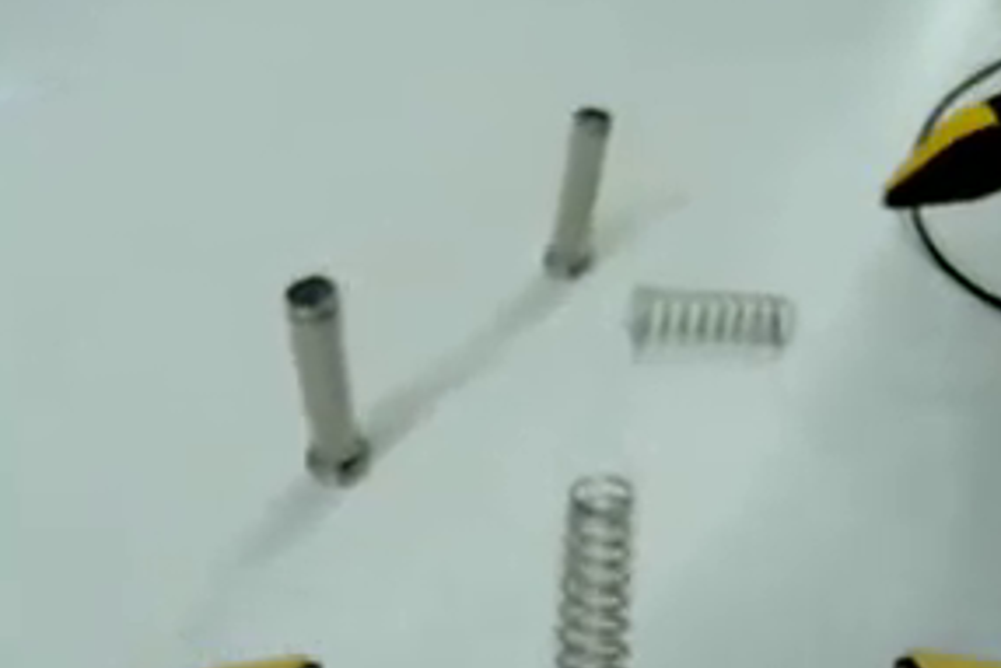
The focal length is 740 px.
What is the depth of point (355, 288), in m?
0.229
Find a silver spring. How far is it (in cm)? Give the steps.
Pixel: (666, 320)
Edge pixels: (631, 317), (792, 321)
Span in the image = sqrt((792 - 631)**2 + (321 - 317)**2) = 161 px
True span ~ 5.5 cm
Depth = focal length * true span / span in the image = 740 * 5.5 / 161 = 25.3 cm
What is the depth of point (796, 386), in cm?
22.8
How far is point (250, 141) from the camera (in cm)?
28.1
